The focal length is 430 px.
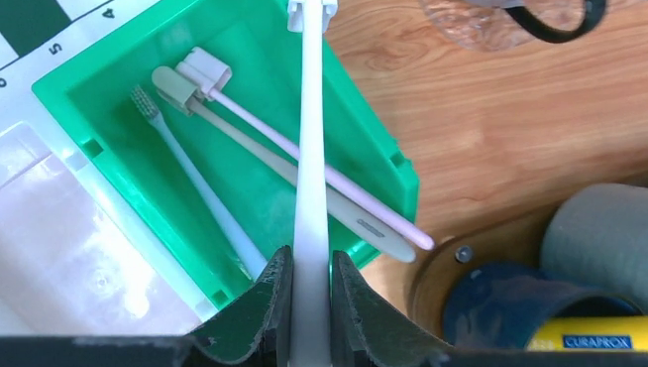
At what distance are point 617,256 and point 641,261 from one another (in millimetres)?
14

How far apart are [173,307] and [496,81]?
278 millimetres

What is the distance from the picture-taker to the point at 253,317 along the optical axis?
8.5 cm

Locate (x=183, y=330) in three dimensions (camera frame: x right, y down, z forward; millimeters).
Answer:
(-94, 98, 278)

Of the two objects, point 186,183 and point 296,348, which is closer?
point 296,348

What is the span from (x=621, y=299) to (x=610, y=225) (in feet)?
0.19

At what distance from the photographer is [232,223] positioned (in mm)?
240

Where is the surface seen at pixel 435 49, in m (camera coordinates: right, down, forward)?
(0.078, -0.094, 0.307)

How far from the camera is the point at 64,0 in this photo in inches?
9.81

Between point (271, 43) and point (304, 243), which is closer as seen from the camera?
point (304, 243)

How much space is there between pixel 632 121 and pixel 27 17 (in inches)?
17.11

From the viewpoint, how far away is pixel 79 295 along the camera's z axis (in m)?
0.26

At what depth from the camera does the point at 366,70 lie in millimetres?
296

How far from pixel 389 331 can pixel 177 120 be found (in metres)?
0.22

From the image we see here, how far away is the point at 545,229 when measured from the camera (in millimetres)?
309

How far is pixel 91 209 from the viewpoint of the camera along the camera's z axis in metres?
0.26

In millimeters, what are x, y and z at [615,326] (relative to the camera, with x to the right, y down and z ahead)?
(155, 76, 224)

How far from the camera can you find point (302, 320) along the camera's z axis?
0.12 metres

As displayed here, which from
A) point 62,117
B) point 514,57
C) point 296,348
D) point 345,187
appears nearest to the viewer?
point 296,348

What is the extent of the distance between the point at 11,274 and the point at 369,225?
218 millimetres

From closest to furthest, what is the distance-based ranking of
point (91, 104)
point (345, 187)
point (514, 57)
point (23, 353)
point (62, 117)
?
1. point (23, 353)
2. point (62, 117)
3. point (91, 104)
4. point (345, 187)
5. point (514, 57)

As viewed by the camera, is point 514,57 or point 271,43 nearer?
point 271,43

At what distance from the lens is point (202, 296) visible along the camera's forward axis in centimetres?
20.5
